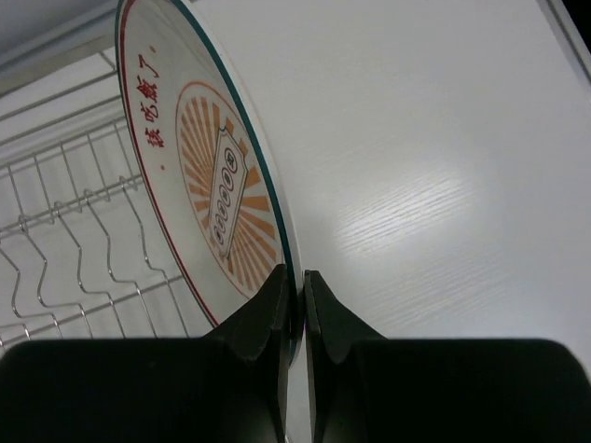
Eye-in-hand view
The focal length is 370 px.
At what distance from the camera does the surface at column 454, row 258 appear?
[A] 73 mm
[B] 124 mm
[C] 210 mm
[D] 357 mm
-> [D]
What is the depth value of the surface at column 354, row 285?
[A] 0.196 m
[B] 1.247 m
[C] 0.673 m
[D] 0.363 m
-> [D]
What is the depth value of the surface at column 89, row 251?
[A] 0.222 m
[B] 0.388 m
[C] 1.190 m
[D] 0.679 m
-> [B]
